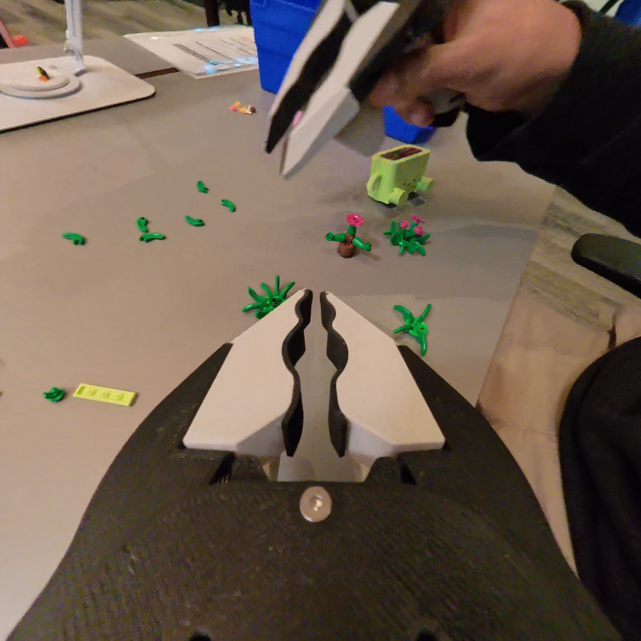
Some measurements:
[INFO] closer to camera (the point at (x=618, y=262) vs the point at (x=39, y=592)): the point at (x=39, y=592)
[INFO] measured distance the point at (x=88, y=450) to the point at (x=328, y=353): 5.5 in
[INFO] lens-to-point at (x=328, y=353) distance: 4.9 in
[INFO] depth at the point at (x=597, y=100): 6.9 in
